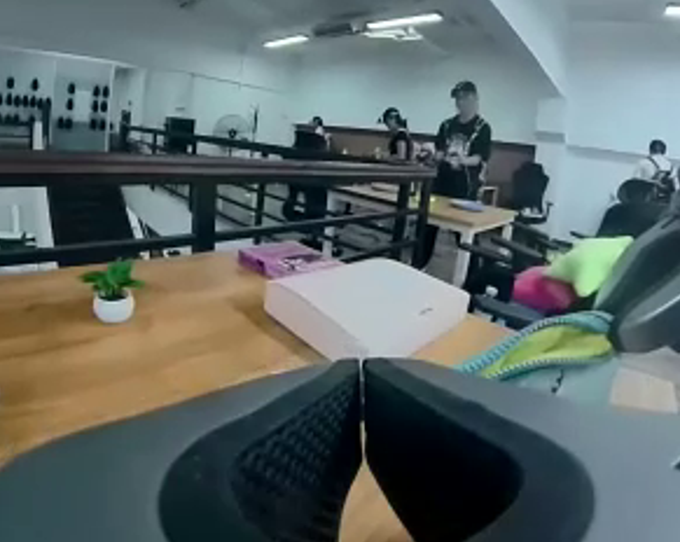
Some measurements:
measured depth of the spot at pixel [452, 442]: 0.08 meters
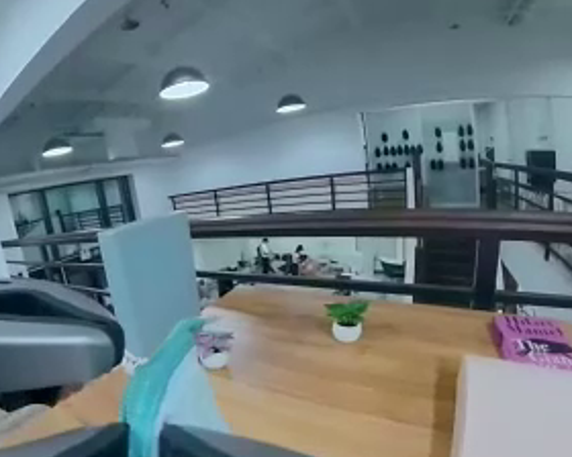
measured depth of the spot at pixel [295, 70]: 5.96 meters
